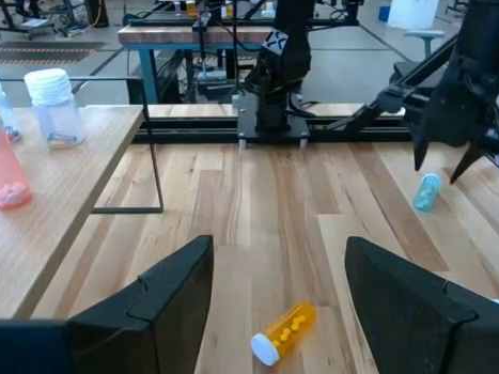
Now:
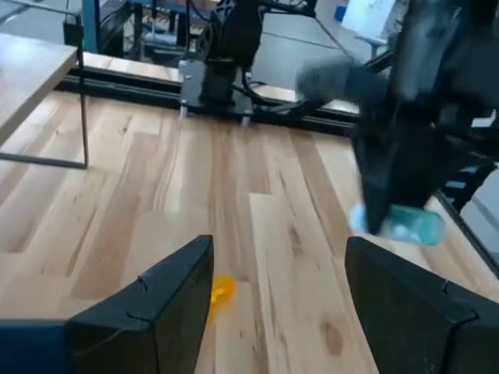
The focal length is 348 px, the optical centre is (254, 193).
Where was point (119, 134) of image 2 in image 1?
[186, 175]
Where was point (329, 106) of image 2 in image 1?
[388, 113]
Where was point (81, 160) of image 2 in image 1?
[157, 205]
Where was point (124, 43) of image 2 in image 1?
[179, 86]
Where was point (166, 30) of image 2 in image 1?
[215, 66]
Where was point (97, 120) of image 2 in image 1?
[166, 165]
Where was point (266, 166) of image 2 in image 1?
[330, 184]
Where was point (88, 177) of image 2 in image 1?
[165, 220]
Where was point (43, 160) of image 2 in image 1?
[125, 210]
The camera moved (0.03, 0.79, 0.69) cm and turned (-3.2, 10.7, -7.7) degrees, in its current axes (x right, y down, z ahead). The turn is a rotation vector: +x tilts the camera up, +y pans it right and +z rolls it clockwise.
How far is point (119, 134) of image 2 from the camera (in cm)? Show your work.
Match in image 1: (186, 175)
Lens distortion: small
Without the rotation = (186, 175) rotated by (3.2, -10.7, 7.7) degrees = (119, 140)
Shift in y = 140 - 134 = 6 px, too small to triangulate
Depth: about 51.0 cm
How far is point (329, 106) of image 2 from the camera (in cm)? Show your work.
Match in image 1: (388, 113)
Lens distortion: small
Without the rotation = (388, 113) rotated by (3.2, -10.7, 7.7) degrees = (329, 111)
Shift in y = 111 - 106 = 5 px, too small to triangulate
Depth: about 71.0 cm
